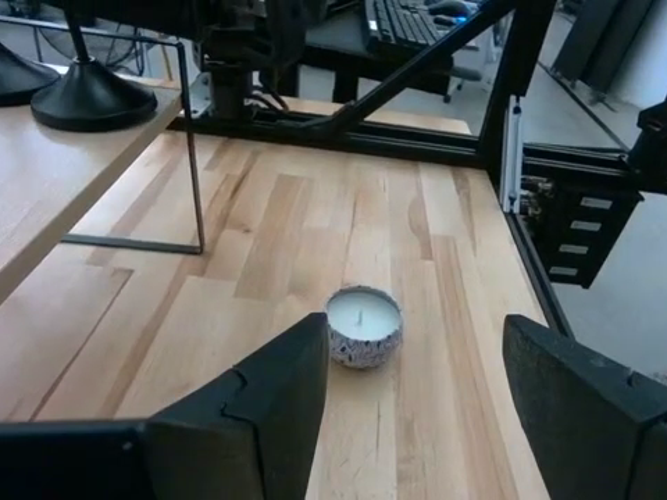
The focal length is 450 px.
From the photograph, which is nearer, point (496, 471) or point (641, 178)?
point (496, 471)

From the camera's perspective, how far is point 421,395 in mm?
318

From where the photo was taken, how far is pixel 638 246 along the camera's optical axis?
74.54 inches

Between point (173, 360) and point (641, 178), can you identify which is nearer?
point (173, 360)

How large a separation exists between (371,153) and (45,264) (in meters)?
0.394

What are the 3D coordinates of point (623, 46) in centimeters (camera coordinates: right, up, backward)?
(217.1, 153.0, -315.3)

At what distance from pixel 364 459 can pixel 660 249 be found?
2.183 m

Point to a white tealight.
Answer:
(364, 327)

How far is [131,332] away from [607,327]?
1588 millimetres

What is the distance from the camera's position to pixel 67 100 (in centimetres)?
27.0

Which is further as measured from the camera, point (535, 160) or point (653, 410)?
point (535, 160)

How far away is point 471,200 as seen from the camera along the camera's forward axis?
54.6 centimetres

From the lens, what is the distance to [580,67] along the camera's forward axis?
3.400 meters

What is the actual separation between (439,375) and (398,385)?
0.035m

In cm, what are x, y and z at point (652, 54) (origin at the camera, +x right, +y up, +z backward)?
(236.3, 145.2, -309.3)

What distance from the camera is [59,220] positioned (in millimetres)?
207

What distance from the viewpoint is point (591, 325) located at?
146.7 cm

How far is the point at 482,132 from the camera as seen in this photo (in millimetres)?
592
